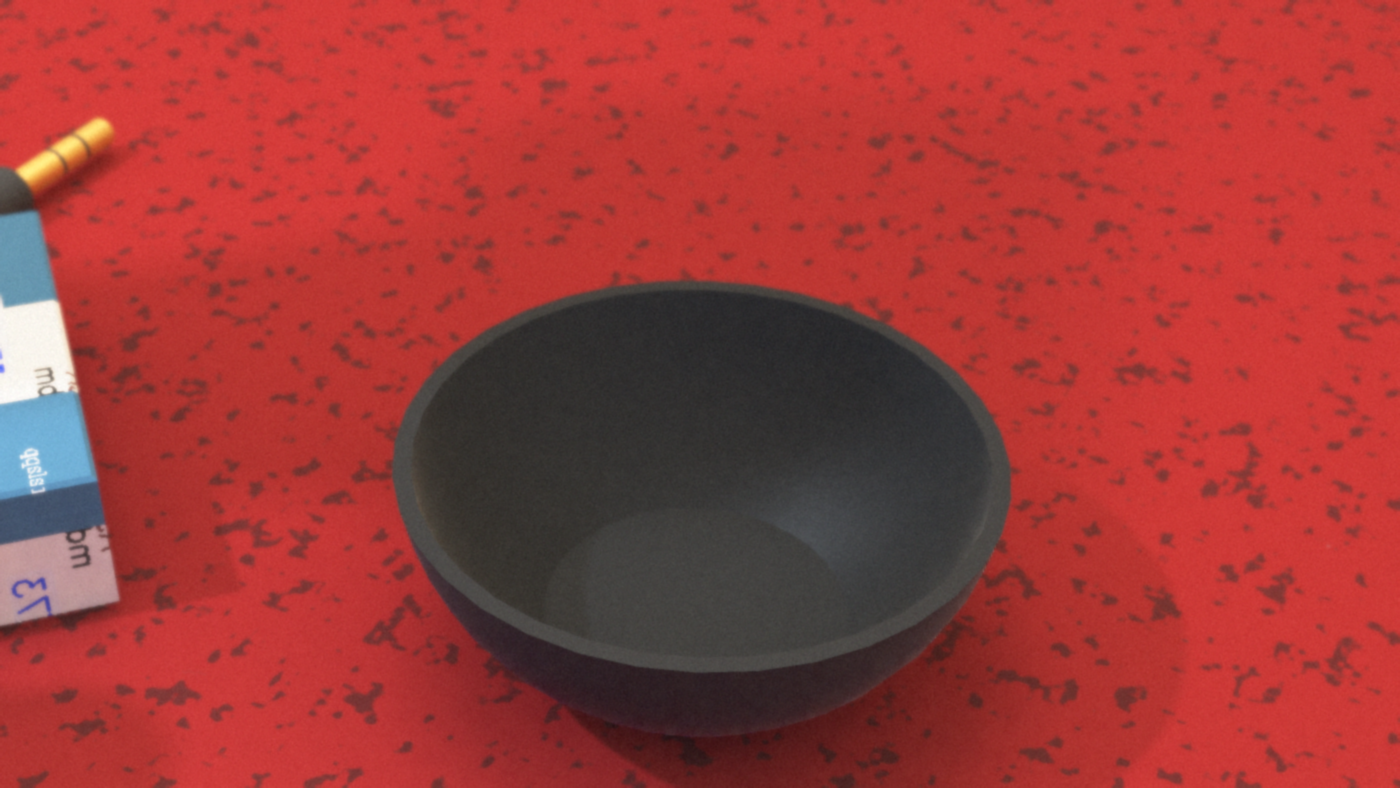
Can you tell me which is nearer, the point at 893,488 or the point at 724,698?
the point at 724,698

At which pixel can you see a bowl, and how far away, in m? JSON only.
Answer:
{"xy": [700, 501], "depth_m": 0.377}

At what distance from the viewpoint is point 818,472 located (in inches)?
14.69

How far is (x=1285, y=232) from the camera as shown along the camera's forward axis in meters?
0.47

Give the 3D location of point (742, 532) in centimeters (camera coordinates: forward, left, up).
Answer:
(37.2, -0.8, -2.5)

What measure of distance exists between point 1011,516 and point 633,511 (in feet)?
0.23

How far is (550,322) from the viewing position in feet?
1.20

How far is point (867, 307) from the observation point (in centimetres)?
43.6

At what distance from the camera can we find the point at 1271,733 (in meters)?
0.34

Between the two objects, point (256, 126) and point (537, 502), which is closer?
point (537, 502)

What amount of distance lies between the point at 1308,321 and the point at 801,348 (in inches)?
4.97

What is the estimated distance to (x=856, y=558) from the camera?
36.3cm

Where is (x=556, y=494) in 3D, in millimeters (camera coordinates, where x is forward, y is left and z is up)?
(369, 25, -18)

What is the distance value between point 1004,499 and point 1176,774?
0.05 m

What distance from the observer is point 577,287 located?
0.44 m

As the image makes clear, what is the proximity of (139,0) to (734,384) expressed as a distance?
23.7 cm

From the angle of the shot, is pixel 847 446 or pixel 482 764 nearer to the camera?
pixel 482 764

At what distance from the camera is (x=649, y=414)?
37.8 centimetres
